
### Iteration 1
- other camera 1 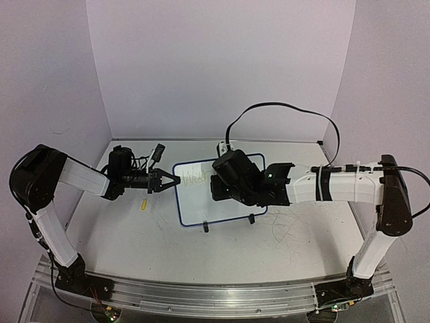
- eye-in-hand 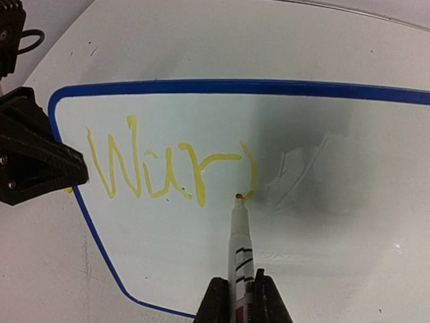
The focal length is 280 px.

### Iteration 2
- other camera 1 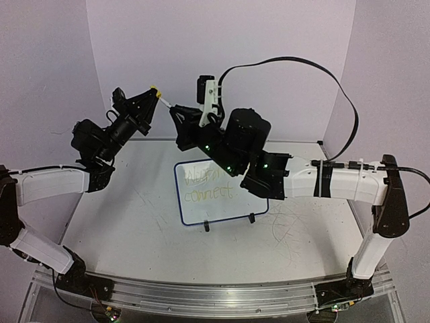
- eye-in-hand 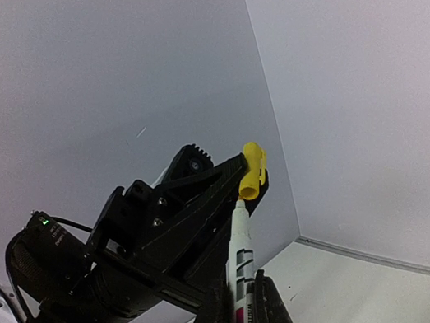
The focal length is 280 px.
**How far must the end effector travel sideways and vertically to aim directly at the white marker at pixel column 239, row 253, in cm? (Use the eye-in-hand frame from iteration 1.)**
left 0.3; up 0.4

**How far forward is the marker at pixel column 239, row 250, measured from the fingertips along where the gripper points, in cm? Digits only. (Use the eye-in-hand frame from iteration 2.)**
1.6

